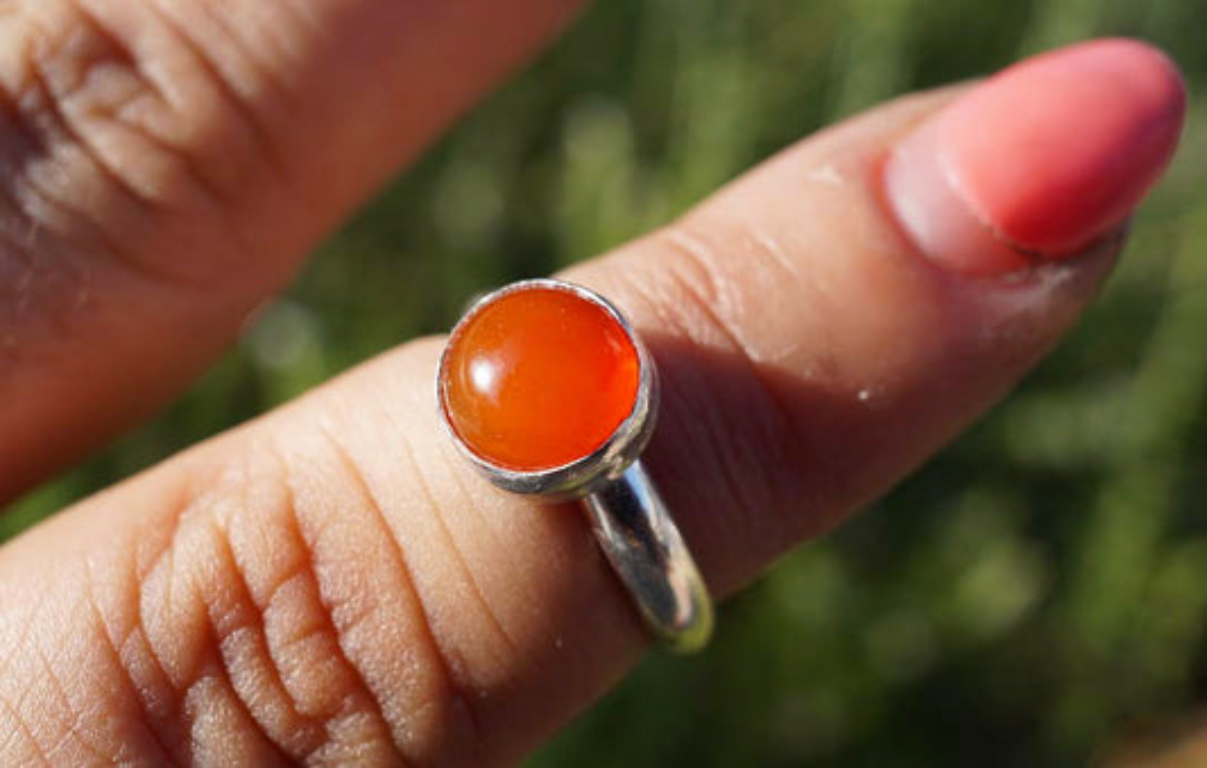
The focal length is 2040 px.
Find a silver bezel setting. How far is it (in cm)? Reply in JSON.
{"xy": [592, 463], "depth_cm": 9.6}
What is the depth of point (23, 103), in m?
0.117
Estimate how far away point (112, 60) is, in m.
0.120
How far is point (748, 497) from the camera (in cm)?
11.0
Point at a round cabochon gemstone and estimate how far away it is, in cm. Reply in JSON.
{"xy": [537, 379], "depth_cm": 9.8}
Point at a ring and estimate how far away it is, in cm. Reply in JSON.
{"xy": [574, 433], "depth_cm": 9.7}
